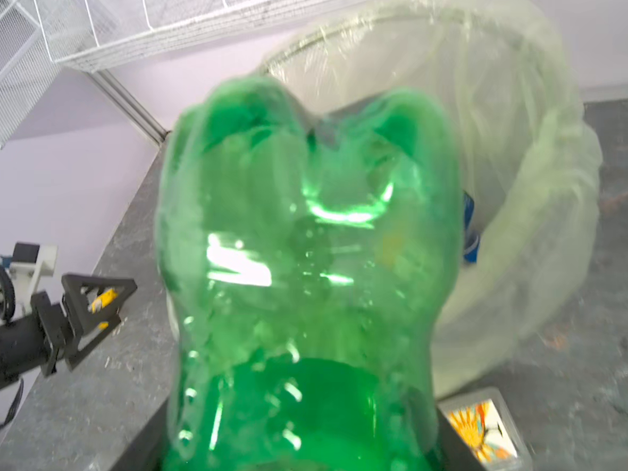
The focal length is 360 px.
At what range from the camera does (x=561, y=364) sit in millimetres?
381

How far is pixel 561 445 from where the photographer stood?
356 millimetres

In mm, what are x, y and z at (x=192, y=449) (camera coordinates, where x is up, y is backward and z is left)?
(-37, -68, 23)

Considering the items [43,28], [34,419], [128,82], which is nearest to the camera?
[43,28]

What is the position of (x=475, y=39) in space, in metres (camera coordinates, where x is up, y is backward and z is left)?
(0.123, -0.235, -0.106)

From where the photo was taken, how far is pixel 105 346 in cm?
63.2

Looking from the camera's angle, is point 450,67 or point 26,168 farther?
point 26,168

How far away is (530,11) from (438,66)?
0.065 metres

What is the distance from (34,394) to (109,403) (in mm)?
194

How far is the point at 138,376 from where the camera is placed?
574 mm

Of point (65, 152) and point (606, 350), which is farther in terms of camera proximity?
point (65, 152)

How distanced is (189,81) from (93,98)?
23.7 centimetres

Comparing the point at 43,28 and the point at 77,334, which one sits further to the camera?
the point at 43,28

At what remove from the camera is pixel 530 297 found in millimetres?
170

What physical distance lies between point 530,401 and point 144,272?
0.620 m

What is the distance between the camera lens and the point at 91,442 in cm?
55.4

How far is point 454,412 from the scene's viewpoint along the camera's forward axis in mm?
339

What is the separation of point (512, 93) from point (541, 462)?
317 mm

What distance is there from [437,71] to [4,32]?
69.9cm

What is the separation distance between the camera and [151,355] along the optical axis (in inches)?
22.89

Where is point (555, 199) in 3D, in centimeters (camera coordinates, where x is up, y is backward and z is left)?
(1.6, -16.9, -11.0)

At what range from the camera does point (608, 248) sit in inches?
16.07

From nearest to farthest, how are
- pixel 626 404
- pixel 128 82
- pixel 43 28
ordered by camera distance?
pixel 626 404 < pixel 43 28 < pixel 128 82
